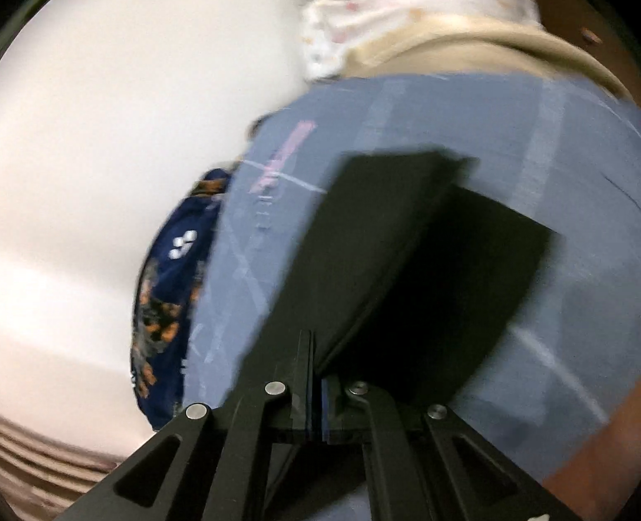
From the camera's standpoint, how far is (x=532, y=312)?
65mm

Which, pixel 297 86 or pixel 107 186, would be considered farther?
pixel 297 86

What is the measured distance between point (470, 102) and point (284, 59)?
2.056ft

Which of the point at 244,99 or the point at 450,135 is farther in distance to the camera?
the point at 244,99

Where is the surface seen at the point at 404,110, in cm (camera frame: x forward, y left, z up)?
(13.6, -5.4, 9.5)

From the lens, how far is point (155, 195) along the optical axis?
52.3cm

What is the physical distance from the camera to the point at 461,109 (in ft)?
0.335

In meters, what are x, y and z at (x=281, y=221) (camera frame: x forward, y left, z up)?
(0.236, 0.036, 0.037)

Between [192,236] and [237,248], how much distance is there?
22.5 centimetres

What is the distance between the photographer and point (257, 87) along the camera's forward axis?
522mm

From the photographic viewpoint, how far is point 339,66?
40.9 centimetres

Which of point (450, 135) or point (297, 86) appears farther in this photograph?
point (297, 86)

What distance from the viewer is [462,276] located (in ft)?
0.303

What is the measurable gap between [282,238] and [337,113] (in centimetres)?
12.5

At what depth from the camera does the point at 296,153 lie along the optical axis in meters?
0.249

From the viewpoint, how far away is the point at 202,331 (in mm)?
402

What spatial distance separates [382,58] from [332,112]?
194 mm
